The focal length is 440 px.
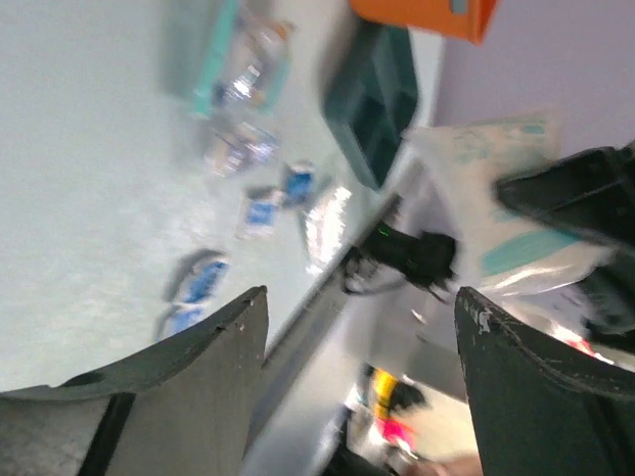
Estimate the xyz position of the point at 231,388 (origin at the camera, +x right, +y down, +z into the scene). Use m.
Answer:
(-0.020, 0.036, 0.107)

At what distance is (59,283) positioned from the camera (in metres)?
0.249

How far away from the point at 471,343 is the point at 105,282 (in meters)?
0.230

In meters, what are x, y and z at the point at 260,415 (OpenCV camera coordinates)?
(-0.070, 0.221, 0.555)

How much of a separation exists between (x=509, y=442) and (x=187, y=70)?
0.861 ft

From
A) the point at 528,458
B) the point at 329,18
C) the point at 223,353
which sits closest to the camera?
the point at 528,458

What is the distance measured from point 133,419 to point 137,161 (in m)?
0.227

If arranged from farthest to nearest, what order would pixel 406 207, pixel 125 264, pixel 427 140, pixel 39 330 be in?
1. pixel 406 207
2. pixel 125 264
3. pixel 39 330
4. pixel 427 140

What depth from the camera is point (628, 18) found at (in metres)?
0.598

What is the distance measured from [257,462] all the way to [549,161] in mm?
553

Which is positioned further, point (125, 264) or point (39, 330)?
point (125, 264)

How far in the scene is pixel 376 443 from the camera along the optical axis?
1292 millimetres

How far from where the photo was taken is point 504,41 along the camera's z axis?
0.708 meters

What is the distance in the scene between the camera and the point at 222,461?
10.1 centimetres

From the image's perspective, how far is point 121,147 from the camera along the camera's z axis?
0.252 metres

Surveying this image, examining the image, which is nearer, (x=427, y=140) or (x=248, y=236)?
(x=427, y=140)

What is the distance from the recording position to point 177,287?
0.337 metres

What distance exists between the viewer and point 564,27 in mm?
649

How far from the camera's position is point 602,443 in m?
0.052

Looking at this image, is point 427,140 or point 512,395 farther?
point 427,140

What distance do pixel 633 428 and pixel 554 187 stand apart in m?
0.202

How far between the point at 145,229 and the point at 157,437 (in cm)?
23.6

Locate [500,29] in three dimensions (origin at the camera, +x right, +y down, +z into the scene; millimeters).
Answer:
(304, -348, 700)
